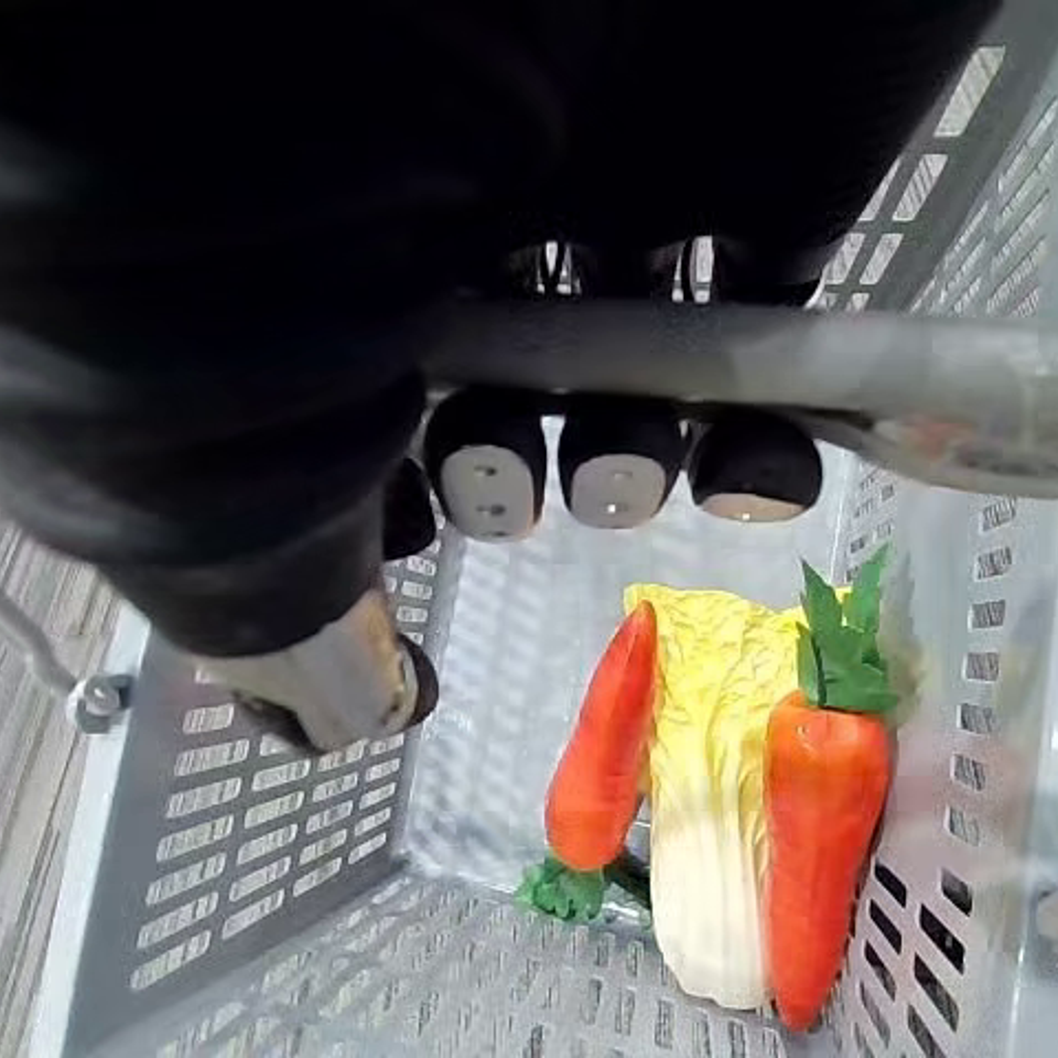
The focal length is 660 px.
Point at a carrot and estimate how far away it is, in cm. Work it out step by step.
Location: (589, 810)
Opposite edges: (568, 864), (656, 633)
Size in the image = √((656 - 568)² + (864 - 633)²) = 247 px
Physical size ≈ 10.3 cm
Distance = focal length · physical size / size in the image = 660 · 10.3 / 247 = 27.5 cm
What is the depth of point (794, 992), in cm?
23.1
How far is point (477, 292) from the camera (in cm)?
8.4
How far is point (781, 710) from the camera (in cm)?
23.0
